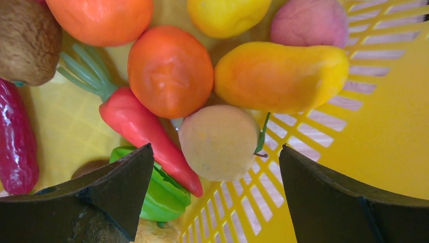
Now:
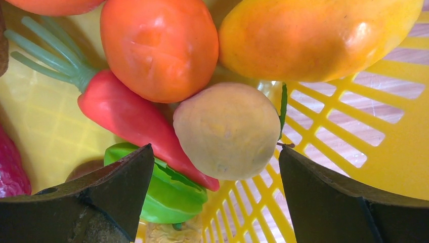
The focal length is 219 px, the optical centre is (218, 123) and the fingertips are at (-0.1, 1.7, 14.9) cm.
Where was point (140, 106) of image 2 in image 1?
[149, 118]
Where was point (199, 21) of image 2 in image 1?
[200, 62]
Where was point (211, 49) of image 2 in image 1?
[208, 81]
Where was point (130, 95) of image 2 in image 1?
[142, 109]
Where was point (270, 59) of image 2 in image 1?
[247, 93]
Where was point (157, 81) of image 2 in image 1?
[165, 100]
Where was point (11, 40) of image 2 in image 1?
[61, 58]
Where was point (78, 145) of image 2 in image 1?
[86, 144]
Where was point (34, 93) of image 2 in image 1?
[61, 98]
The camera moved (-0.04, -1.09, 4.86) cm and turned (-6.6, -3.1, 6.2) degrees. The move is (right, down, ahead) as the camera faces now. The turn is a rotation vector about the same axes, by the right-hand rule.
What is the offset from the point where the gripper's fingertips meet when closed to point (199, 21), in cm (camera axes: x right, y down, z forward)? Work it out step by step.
In image 1: (200, 62)
Lens distortion: small
Corrected for the turn = (200, 62) rotated by (6.6, 3.1, -6.2) degrees = (203, 36)
Parallax in y = 36 − 21 = 15 px
Pixels from centre = 36 − 123 = -87 px
Depth = (focal length × move down − pixels from centre × move ahead) ÷ parallax = (219 × (-1.09) − (-87) × 4.86) ÷ 15 = (-238.71 − (-422.82)) ÷ 15 = 184.11 ÷ 15 = 12.3 cm
Right of the camera = (x − centre x) × depth ÷ focal length = (199 − 218) × 12.3 ÷ 219 = -1.1 cm
Down from the camera = (y − centre y) × depth ÷ focal length = (21 − 123) × 12.3 ÷ 219 = -5.7 cm
From the fingertips = (right, down, depth) − fingertips = (-1.1, -5.7, 12.3) − (-0.1, 1.7, 14.9) = (-1.0, -7.4, -2.6) cm
Is that point where the fingertips would close? no
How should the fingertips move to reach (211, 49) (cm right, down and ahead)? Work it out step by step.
In image 1: (208, 81)
Lens distortion: small
Corrected for the turn = (208, 81) rotated by (6.6, 3.1, -6.2) degrees = (214, 55)
Parallax in y = 55 − 49 = 6 px, too small to triangulate
Depth ≈ 14.1 cm
Right of the camera = (x − centre x) × depth ÷ focal length = (211 − 218) × 14.1 ÷ 219 = -0.5 cm
Down from the camera = (y − centre y) × depth ÷ focal length = (49 − 123) × 14.1 ÷ 219 = -4.8 cm
From the fingertips = (right, down, depth) − fingertips = (-0.5, -4.8, 14.1) − (-0.1, 1.7, 14.9) = (-0.4, -6.5, -0.8) cm
Is that point where the fingertips would close? no
